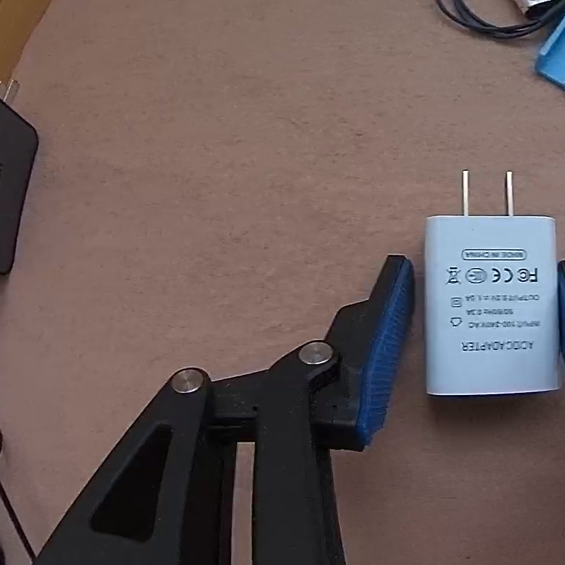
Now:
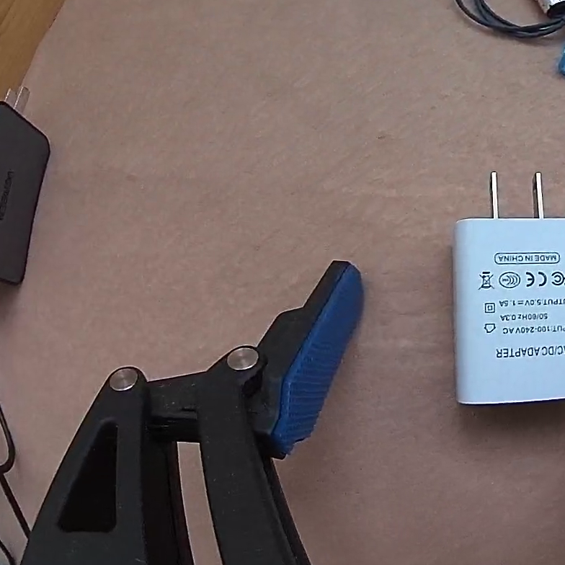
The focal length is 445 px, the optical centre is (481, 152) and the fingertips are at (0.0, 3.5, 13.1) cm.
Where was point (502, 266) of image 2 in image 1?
[469, 262]
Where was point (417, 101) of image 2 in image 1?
[393, 100]
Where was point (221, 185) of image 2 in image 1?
[202, 180]
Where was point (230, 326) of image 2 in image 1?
[209, 317]
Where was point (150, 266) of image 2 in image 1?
[132, 259]
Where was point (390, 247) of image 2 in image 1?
[363, 242]
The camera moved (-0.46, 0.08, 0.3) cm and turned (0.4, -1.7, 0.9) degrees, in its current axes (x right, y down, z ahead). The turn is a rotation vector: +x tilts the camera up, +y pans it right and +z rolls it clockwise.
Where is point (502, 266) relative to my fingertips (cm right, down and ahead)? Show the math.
In image 1: (469, 262)
Lens distortion: small
Without the rotation = (469, 262) rotated by (-0.4, 1.7, -0.9) degrees = (484, 265)
Parallax in x = 484 − 502 = -18 px
Pixels from centre = 484 − 481 = 3 px
Depth = (focal length × move right − pixels from centre × move ahead) ÷ parallax = (445 × (-0.46) − 3 × 0.3) ÷ (-18) = (-204.7 − 0.9) ÷ (-18) = -205.6 ÷ (-18) = 11.4 cm
Right of the camera = (x − centre x) × depth ÷ focal length = (502 − 481) × 11.4 ÷ 445 = 0.5 cm
Down from the camera = (y − centre y) × depth ÷ focal length = (266 − 152) × 11.4 ÷ 445 = 2.9 cm
From the fingertips = (right, down, depth) − fingertips = (0.5, 2.9, 11.4) − (0.0, 3.5, 13.1) = (0.5, -0.6, -1.7) cm
Is that point where the fingertips would close? yes
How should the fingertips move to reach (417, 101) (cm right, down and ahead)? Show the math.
In image 1: (393, 100)
Lens distortion: too large to triangulate
Depth ≈ 15.0 cm
Right of the camera = (x − centre x) × depth ÷ focal length = (417 − 481) × 15.0 ÷ 445 = -2.2 cm
Down from the camera = (y − centre y) × depth ÷ focal length = (101 − 152) × 15.0 ÷ 445 = -1.7 cm
From the fingertips = (right, down, depth) − fingertips = (-2.2, -1.7, 15.0) − (0.0, 3.5, 13.1) = (-2.2, -5.2, 1.9) cm
Is that point where the fingertips would close? no
